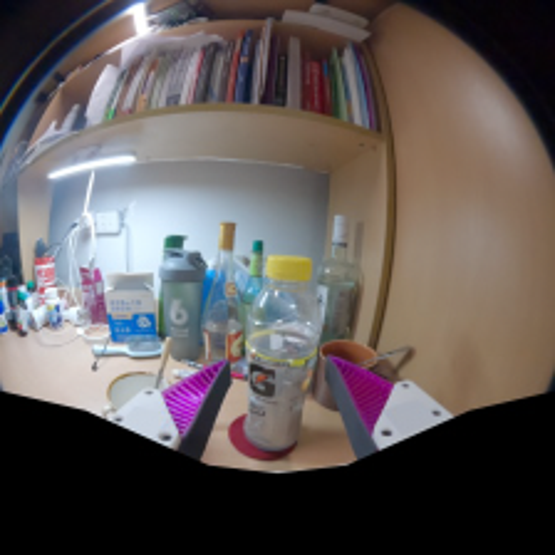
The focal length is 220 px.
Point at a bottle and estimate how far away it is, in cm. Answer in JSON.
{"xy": [283, 325], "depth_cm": 16.1}
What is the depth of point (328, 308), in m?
0.41
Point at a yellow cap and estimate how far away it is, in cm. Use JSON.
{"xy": [288, 268], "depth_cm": 16.6}
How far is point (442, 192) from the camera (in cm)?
22.6
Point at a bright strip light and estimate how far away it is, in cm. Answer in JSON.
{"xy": [115, 159], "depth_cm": 30.6}
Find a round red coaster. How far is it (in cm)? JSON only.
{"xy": [236, 432], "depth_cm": 22.7}
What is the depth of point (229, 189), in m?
0.66
